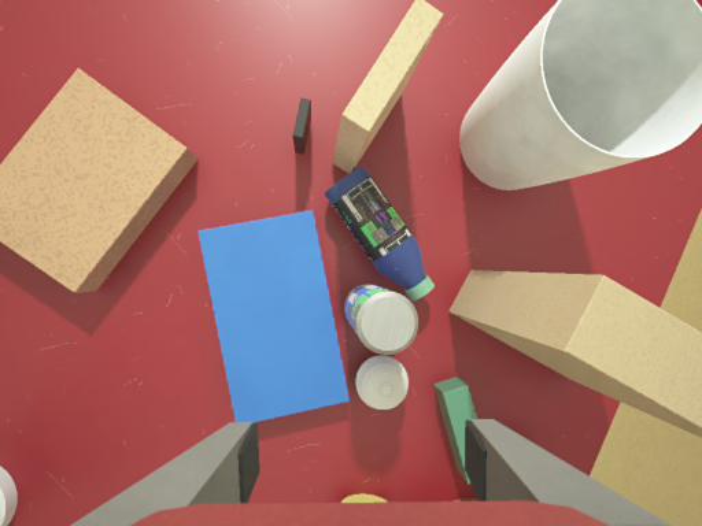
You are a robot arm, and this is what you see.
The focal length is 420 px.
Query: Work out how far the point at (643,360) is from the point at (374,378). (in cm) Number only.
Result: 23.5
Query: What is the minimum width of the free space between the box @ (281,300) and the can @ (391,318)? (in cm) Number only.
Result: 1.4
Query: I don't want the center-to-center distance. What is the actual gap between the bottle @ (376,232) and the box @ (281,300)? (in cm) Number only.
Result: 2.0
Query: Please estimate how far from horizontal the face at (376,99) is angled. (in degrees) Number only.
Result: 0
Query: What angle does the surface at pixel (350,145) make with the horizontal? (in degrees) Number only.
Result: 90
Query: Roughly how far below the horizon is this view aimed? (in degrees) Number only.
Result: 85
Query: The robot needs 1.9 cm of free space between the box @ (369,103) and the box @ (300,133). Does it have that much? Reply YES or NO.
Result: YES
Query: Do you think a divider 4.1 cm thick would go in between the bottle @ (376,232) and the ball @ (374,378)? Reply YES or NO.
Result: YES
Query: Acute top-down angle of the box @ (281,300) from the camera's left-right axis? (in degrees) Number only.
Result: 79
